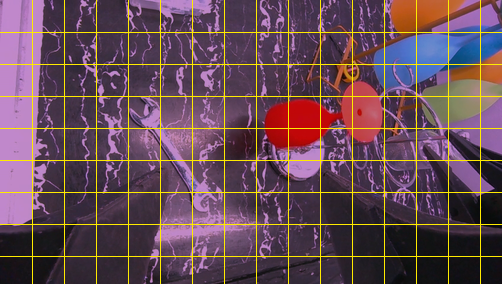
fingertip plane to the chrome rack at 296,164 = 23.6cm
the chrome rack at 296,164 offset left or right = Right 11.1cm
